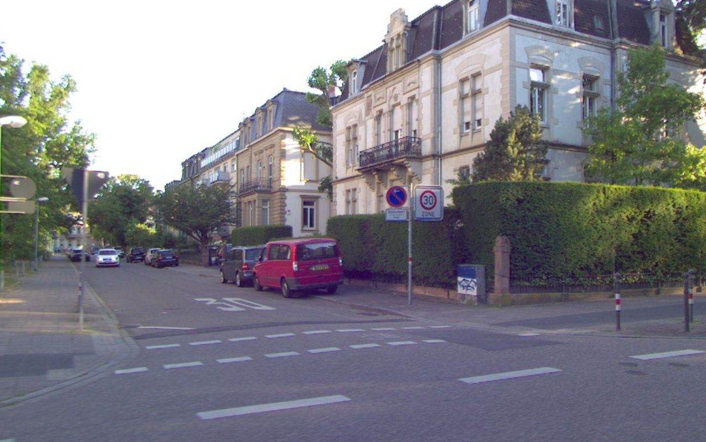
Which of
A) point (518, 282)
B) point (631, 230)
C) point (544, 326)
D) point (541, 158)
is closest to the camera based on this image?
point (544, 326)

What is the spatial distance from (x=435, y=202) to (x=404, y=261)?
2.69 m

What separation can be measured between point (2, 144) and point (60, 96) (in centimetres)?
4653

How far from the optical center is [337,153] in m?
36.6

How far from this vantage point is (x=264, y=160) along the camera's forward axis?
4876 centimetres

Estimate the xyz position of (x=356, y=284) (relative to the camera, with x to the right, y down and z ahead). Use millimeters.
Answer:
(104, 2324, 21249)

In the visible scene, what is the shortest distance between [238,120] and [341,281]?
41231 millimetres

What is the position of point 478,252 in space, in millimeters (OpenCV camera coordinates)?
(3413, 841, 15306)

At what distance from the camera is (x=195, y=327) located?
36.3 feet

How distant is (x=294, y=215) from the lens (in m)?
46.2

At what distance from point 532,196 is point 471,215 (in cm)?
173

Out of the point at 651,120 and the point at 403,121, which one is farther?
the point at 403,121

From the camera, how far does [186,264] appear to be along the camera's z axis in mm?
43989

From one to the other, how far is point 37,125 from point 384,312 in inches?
2208

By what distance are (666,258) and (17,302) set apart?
19.4 meters

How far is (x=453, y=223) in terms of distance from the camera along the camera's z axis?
17931 millimetres

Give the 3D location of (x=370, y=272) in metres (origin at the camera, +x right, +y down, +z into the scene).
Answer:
(0.63, 1.81, 20.49)

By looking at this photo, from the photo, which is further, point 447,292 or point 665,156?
point 665,156

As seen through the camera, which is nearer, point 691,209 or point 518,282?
point 518,282

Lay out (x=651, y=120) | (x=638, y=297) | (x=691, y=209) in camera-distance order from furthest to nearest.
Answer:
(x=651, y=120) → (x=691, y=209) → (x=638, y=297)

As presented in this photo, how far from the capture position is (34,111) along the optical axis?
59.9m

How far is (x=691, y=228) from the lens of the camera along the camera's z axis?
18.6 m

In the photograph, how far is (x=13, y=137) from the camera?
24214mm
